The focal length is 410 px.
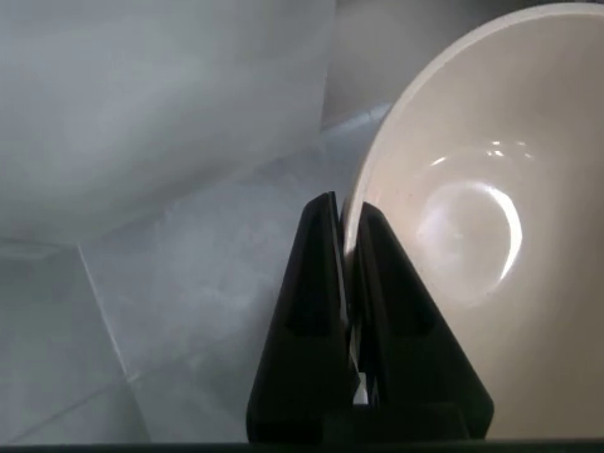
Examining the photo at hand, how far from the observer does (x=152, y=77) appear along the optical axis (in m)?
0.303

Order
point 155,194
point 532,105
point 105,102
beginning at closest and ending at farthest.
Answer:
1. point 532,105
2. point 105,102
3. point 155,194

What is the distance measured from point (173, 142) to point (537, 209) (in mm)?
357

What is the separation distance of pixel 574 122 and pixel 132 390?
0.698 meters

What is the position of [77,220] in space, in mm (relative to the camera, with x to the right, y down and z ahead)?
(-283, -7, 521)

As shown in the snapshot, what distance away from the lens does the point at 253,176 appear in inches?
27.49

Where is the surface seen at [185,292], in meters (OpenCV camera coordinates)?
(-0.190, 0.108, 0.675)

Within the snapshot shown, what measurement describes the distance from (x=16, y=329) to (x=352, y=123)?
567 mm

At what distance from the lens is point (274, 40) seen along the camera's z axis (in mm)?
326

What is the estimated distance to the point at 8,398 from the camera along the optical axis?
1.389 feet

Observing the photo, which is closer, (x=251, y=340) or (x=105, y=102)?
(x=105, y=102)

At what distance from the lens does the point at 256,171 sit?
0.698 metres

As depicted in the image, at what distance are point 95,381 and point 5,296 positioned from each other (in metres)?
0.182

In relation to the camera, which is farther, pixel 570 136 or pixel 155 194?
pixel 155 194

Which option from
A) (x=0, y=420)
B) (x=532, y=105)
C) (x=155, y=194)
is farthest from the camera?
(x=155, y=194)

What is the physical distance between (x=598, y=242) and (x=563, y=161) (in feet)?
0.121

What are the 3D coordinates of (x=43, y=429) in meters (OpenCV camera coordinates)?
(-0.288, 0.227, 0.456)

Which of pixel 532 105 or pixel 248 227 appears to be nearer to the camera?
pixel 532 105

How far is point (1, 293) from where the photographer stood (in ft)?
1.537

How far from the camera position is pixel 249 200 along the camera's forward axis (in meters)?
0.696

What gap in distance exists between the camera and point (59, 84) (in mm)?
267

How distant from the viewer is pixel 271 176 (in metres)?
0.703

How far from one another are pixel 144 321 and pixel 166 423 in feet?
0.555
